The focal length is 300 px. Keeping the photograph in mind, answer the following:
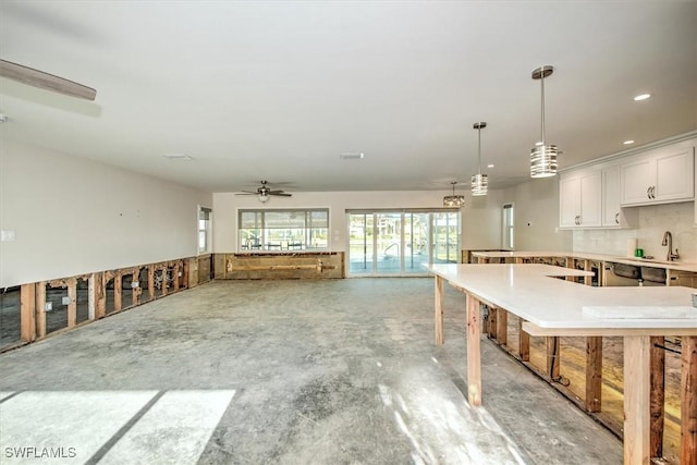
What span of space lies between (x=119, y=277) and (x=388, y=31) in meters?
6.06

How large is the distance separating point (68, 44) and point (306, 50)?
4.95 ft

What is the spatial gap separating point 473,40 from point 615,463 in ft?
9.05

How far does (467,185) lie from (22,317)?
891cm

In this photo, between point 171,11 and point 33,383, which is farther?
point 33,383

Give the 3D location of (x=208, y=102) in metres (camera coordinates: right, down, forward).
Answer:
(-1.30, -1.21, 2.75)

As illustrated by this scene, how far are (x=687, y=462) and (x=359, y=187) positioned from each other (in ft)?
23.9

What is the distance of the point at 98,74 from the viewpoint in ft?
7.36

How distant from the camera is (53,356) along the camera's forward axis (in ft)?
11.3

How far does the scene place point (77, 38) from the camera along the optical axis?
183 centimetres

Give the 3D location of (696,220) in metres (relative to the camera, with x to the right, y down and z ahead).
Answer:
(4.17, -0.14, 3.54)

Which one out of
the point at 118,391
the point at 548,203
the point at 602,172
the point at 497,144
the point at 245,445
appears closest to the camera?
the point at 245,445

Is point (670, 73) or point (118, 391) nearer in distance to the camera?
point (670, 73)

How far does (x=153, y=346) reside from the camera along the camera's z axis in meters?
3.75

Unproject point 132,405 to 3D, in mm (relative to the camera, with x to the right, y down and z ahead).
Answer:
(-1812, 1451, 2480)

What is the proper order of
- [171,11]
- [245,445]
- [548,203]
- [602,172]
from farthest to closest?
[548,203] > [602,172] > [245,445] > [171,11]

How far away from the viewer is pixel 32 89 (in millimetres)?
2463

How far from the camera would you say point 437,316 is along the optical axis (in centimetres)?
371

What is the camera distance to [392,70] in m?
2.19

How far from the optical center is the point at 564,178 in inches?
232

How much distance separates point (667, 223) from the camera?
4.34m

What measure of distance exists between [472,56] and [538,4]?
48 cm

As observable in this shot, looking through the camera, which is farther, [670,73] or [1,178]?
[1,178]
